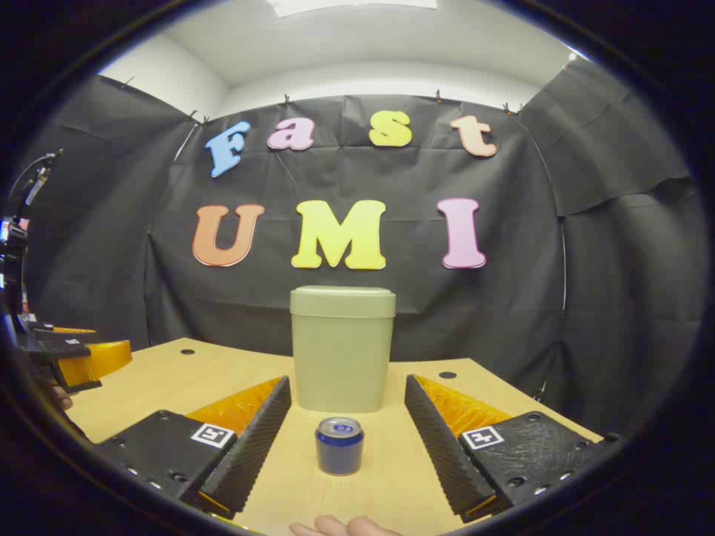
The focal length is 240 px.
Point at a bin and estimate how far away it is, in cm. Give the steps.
Pixel: (341, 350)
Edge pixels: (292, 348), (389, 351)
Size in the image = sqrt((389 - 292)^2 + (351 - 348)^2) = 97 px
True size: about 18.7 cm
Distance from the camera = focal length * true size / size in the image = 240 * 18.7 / 97 = 46.3 cm
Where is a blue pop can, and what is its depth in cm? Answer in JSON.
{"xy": [340, 445], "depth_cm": 19.8}
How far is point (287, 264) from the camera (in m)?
0.883
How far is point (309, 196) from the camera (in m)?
0.923
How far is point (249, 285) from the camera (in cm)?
85.7
